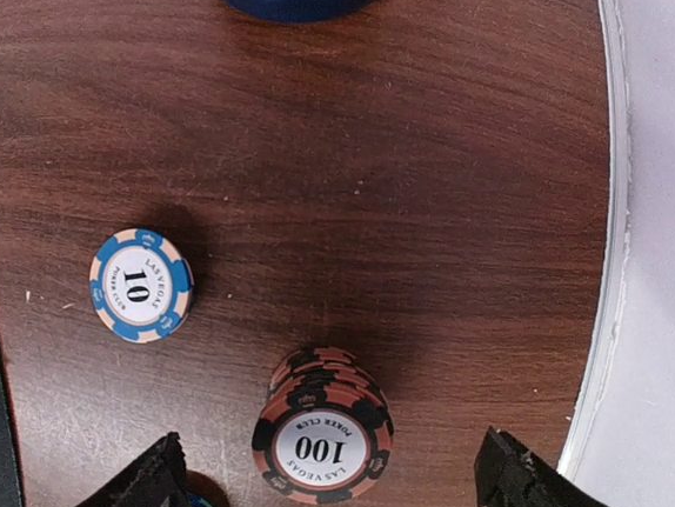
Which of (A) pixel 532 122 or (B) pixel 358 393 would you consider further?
(A) pixel 532 122

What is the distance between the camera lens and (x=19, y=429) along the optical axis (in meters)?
0.138

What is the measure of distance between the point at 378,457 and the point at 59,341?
136 mm

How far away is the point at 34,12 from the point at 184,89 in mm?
106

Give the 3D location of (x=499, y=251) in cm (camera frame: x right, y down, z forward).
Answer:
(6.3, -0.1, 14.6)

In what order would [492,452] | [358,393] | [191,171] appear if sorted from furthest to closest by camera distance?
[191,171] → [358,393] → [492,452]

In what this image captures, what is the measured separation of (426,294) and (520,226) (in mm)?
47

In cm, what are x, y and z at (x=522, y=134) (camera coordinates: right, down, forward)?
(7.5, -4.8, 14.6)

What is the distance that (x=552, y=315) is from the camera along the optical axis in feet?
0.488

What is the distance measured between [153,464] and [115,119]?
128mm

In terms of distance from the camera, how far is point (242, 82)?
13.9 cm

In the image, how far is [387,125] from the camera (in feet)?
0.468

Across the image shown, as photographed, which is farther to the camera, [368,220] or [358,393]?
[368,220]

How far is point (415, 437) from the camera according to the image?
0.147m

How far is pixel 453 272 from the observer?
14.5 centimetres

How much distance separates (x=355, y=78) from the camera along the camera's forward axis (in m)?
0.141

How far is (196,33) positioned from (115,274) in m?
0.100

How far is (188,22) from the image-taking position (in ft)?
0.450

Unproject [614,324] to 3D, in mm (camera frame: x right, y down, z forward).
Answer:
(127, 33, 151)

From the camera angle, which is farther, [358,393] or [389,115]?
[389,115]

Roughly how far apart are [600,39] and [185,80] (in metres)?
0.192

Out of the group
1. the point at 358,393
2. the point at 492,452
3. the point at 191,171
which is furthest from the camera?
the point at 191,171

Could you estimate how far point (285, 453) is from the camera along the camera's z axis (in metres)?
0.103
